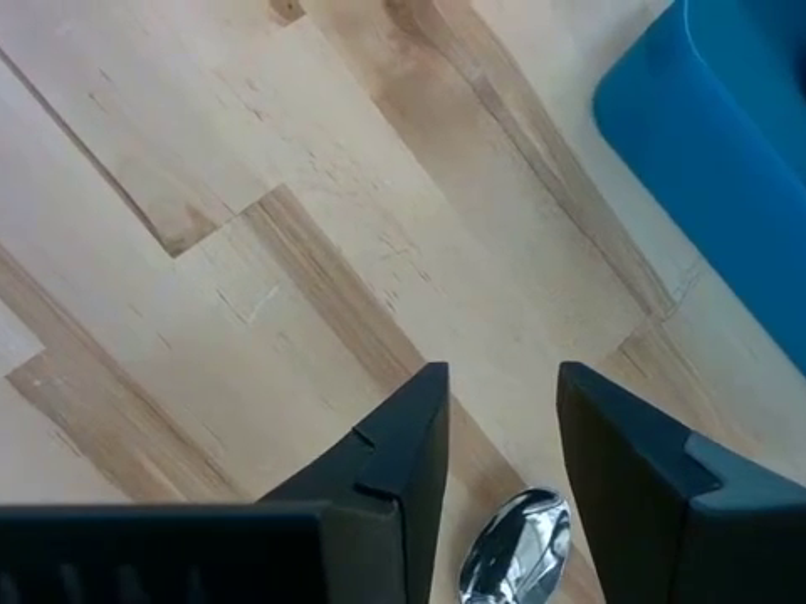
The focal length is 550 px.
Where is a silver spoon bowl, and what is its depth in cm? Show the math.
Location: (518, 546)
Edge pixels: (472, 546), (570, 546)
Apparent size = 570 - 472 = 98 px
Physical size ≈ 3.5 cm
Depth = focal length * physical size / apparent size = 550 * 3.5 / 98 = 19.6 cm
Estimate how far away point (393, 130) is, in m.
0.202
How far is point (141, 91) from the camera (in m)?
0.176
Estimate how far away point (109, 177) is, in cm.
17.2
